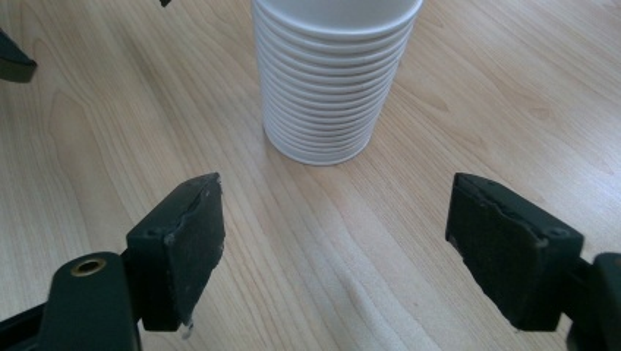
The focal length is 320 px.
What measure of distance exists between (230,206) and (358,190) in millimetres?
75

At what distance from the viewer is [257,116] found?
0.213 m

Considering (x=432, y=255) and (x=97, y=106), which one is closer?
(x=432, y=255)

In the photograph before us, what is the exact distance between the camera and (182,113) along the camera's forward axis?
0.210m

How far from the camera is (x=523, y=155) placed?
20.9 cm

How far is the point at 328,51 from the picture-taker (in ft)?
0.403

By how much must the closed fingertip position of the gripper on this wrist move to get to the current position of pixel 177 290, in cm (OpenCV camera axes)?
(-3.7, 1.8, -4.4)

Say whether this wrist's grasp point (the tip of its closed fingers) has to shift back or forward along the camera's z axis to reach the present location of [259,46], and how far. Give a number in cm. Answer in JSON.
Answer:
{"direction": "forward", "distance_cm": 2.8}

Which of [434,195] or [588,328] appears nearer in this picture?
[588,328]

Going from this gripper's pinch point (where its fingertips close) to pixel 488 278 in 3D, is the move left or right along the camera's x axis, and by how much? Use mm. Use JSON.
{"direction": "right", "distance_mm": 36}

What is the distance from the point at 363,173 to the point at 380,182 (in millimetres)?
11

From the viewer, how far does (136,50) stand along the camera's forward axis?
0.235 m

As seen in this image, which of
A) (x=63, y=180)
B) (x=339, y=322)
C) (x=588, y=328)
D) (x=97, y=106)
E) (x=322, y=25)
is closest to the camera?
(x=588, y=328)

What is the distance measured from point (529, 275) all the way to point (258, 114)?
179 mm

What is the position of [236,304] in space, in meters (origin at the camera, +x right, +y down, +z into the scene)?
(-0.036, 0.064, 0.157)

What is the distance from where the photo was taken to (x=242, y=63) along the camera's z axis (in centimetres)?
23.5

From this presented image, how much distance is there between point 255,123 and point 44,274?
13.8cm

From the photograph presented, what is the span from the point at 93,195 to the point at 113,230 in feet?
0.087

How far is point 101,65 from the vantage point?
22.7 centimetres

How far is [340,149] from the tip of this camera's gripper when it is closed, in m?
0.076

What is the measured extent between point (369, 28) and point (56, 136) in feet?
0.654

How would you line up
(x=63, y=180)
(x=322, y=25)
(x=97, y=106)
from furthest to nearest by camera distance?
(x=97, y=106) > (x=63, y=180) > (x=322, y=25)

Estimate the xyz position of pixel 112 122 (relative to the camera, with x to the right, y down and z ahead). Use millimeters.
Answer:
(-128, -34, 204)

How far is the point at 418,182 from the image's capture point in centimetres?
19.5

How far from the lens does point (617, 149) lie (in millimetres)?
216

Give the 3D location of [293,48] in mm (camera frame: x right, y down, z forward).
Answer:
(-6, -50, 126)

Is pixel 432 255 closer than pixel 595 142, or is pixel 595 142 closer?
pixel 432 255
